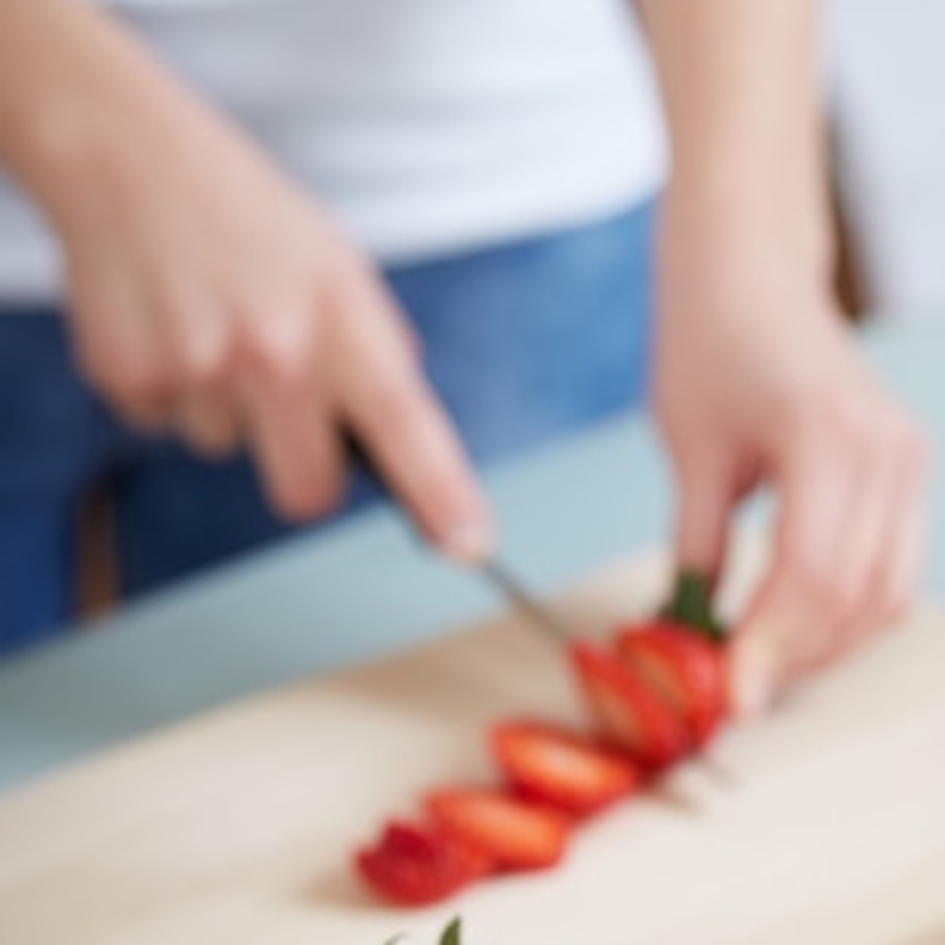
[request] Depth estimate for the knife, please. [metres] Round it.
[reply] 1.3 m
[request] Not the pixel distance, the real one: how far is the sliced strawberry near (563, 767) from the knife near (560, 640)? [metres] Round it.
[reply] 0.1 m
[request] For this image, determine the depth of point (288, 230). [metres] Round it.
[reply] 1.2 m
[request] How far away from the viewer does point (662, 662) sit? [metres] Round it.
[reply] 1.2 m
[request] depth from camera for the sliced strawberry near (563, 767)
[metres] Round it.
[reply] 1.2 m
